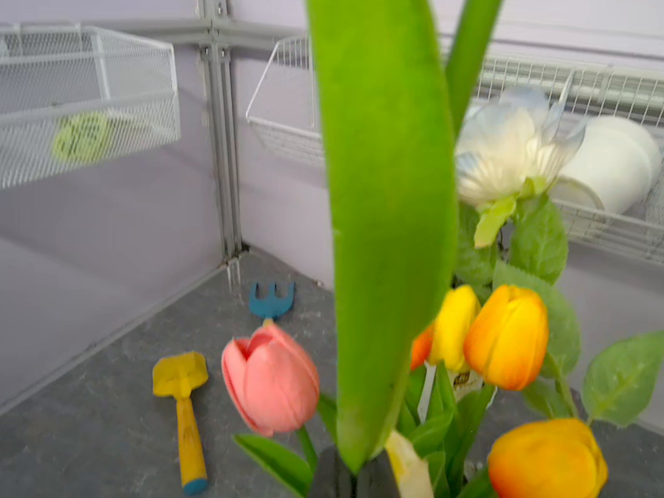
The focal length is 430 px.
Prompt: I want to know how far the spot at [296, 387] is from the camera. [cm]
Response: 18.1

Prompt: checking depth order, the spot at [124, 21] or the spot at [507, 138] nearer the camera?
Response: spot at [507, 138]

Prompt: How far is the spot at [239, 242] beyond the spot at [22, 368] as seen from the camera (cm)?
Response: 25.6

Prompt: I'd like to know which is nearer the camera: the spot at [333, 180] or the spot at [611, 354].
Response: spot at [333, 180]

